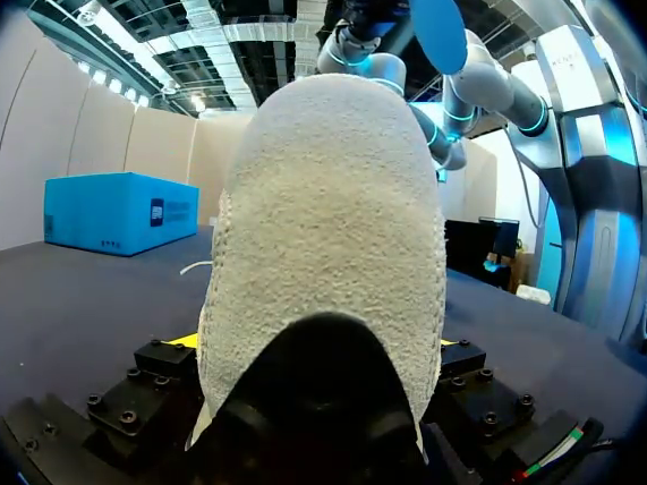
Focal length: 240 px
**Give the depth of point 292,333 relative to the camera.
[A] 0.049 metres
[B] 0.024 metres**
[A] 0.049 metres

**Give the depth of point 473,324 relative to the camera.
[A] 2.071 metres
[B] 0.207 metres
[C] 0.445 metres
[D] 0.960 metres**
[B] 0.207 metres

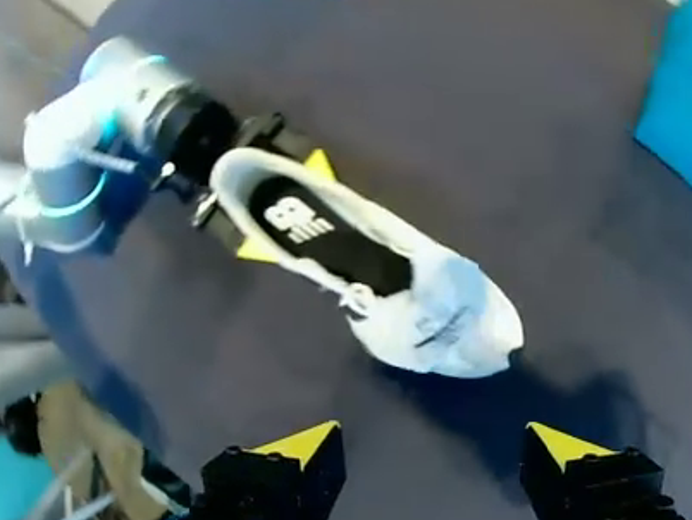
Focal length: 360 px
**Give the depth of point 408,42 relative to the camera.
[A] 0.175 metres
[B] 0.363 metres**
[B] 0.363 metres

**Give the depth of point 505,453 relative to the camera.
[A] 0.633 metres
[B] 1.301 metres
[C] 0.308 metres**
[C] 0.308 metres

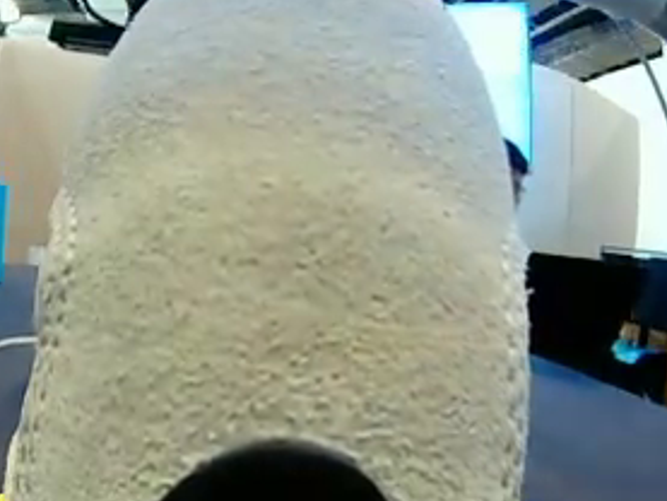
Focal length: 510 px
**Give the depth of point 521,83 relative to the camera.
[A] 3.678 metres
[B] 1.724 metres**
[B] 1.724 metres

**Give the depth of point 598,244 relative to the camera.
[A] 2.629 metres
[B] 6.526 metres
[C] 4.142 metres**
[A] 2.629 metres

